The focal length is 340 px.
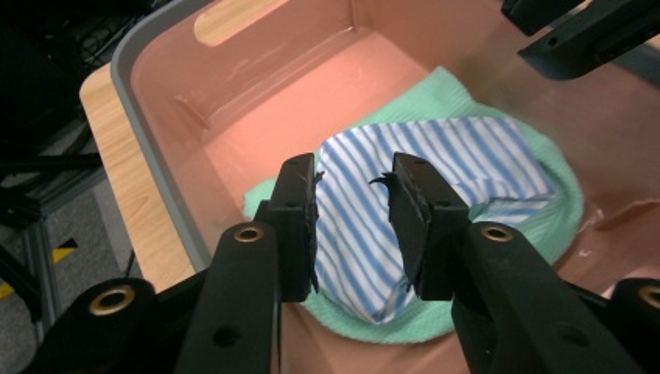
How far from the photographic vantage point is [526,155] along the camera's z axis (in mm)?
182

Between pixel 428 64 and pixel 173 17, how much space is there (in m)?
0.18

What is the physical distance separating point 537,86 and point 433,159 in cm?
6.7

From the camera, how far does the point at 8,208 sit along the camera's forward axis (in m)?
1.05

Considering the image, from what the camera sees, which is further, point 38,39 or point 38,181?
point 38,39

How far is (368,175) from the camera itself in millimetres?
197

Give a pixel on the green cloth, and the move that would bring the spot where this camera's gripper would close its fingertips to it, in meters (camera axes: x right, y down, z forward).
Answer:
(537,226), offset (0.103, 0.019, 0.070)

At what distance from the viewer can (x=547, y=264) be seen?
65mm

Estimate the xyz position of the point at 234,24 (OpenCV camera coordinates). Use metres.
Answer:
(-0.095, -0.161, 0.333)

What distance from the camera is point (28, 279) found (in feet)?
3.21

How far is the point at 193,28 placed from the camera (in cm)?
22.9

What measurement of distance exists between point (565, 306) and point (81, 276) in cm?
128.8

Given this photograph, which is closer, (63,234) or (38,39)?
(63,234)

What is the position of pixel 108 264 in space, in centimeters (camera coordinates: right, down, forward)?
(-68.1, 23.5, 102.8)

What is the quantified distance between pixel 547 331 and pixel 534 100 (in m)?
0.18

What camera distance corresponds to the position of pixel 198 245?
137mm

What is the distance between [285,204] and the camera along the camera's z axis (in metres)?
0.08
